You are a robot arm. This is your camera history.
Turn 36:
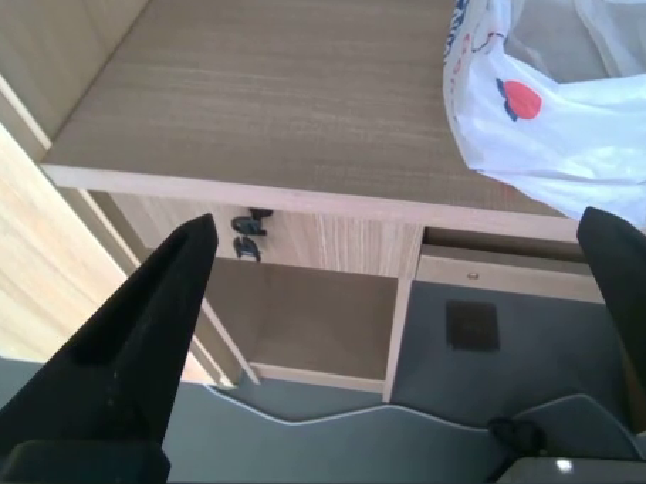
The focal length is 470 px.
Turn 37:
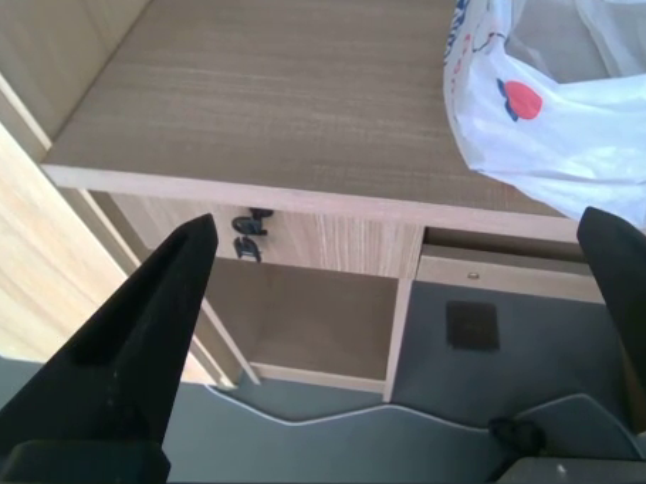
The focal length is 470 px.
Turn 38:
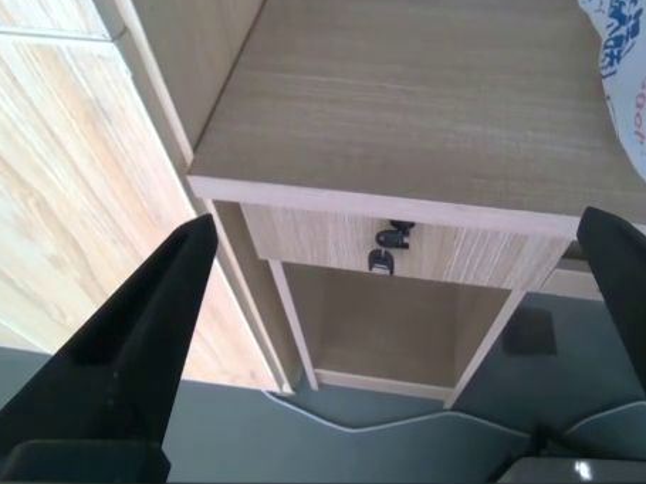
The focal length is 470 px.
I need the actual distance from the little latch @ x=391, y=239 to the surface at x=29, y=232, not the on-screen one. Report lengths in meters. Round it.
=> approx. 0.40 m
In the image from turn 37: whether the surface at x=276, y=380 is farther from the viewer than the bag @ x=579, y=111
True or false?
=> true
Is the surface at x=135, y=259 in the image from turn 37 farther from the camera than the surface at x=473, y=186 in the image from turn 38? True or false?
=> true
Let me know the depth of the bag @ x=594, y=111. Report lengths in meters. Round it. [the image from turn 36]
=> approx. 0.26 m
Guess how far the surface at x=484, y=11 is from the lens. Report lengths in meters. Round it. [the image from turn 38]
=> approx. 0.51 m
